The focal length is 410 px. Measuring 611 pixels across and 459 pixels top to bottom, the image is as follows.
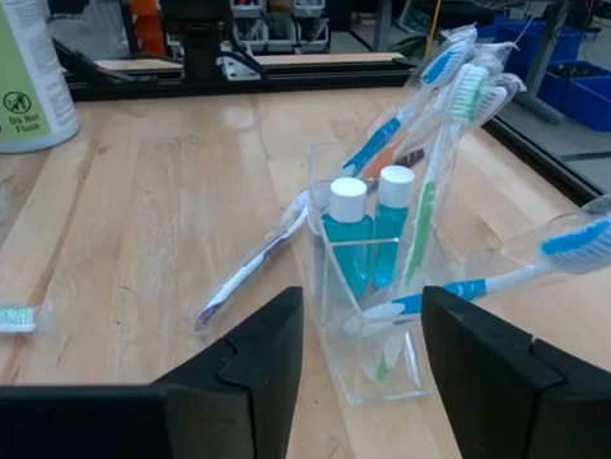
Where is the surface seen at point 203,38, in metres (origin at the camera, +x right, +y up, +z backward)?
(-0.143, 0.267, -0.584)

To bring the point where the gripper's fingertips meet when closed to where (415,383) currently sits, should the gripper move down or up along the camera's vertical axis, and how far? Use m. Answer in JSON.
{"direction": "down", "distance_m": 0.077}

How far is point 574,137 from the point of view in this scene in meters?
2.405

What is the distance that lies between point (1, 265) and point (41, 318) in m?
0.075

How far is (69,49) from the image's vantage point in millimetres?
547

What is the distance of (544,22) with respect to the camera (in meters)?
2.570

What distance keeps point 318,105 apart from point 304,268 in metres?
0.339

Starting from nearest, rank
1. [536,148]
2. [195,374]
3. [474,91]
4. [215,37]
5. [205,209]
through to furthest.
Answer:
1. [195,374]
2. [474,91]
3. [205,209]
4. [536,148]
5. [215,37]

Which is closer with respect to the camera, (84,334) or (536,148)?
(84,334)

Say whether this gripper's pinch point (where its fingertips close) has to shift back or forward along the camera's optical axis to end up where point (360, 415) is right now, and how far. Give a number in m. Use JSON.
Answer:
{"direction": "forward", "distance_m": 0.129}

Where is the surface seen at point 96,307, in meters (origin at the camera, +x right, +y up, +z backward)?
(-0.149, -0.056, -0.298)

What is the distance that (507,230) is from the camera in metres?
0.376

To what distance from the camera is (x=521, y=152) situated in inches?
19.17

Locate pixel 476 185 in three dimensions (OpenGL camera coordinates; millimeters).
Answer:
(186, 48, -438)

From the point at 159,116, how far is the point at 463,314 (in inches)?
21.55

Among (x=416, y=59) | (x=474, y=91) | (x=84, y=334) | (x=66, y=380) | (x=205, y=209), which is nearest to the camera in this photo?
(x=474, y=91)

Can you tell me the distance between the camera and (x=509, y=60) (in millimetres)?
2879

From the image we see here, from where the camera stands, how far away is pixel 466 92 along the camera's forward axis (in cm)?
21.3

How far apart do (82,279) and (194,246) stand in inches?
3.40

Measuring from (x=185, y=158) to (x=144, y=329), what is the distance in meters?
0.238

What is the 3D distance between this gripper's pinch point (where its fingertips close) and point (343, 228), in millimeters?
136

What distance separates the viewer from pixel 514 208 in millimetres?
405

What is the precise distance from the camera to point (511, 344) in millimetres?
70

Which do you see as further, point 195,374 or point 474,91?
point 474,91

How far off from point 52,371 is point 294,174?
0.918ft

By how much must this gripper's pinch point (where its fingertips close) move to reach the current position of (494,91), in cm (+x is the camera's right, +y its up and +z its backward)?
(8.5, 9.2, -10.6)
